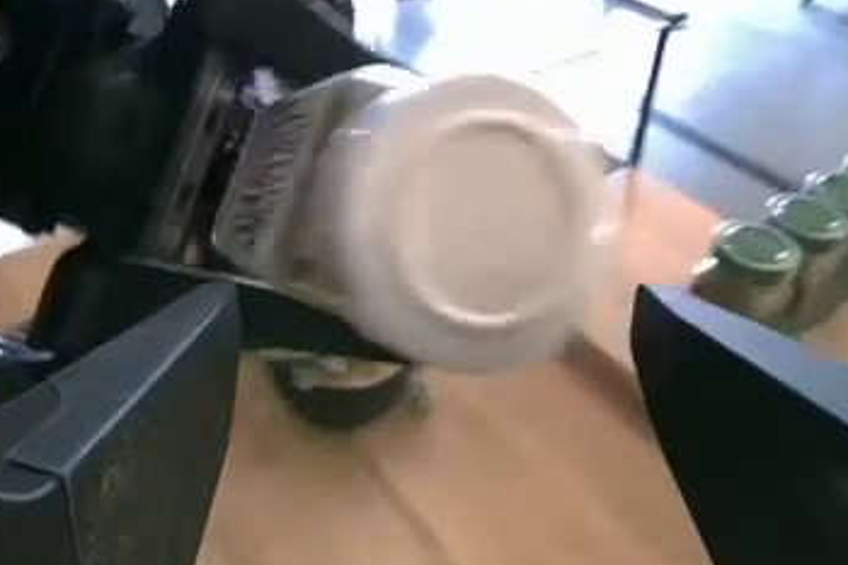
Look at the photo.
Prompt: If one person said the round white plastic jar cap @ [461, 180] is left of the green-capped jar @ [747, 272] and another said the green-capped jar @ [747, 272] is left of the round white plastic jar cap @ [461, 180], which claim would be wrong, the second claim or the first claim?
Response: the second claim

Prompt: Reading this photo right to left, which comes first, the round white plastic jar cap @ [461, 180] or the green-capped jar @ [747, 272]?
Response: the green-capped jar

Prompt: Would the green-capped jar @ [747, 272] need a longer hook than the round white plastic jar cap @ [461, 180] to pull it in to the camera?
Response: yes

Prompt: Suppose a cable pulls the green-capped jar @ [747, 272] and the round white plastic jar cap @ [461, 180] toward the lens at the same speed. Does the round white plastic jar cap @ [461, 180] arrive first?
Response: yes

